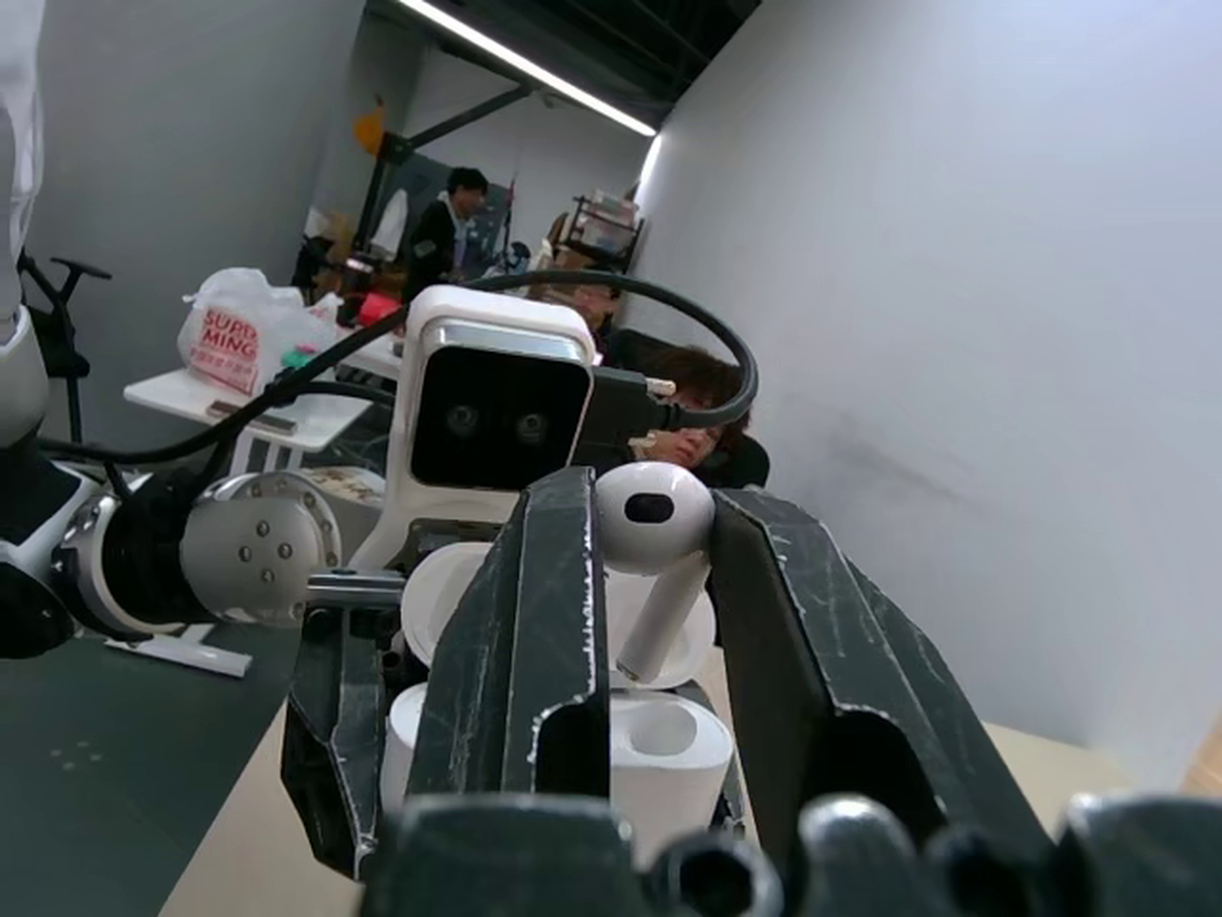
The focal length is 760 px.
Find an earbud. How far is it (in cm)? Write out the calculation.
Pixel: (655, 507)
Endpoints: (654, 463), (654, 572)
Span in pixels = 572 − 463 = 109 px
Actual span ≈ 1.4 cm
Depth = focal length × actual span ÷ span in pixels = 760 × 1.4 ÷ 109 = 9.8 cm
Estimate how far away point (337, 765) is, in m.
0.116
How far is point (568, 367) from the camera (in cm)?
17.5
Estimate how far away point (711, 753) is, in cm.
11.8
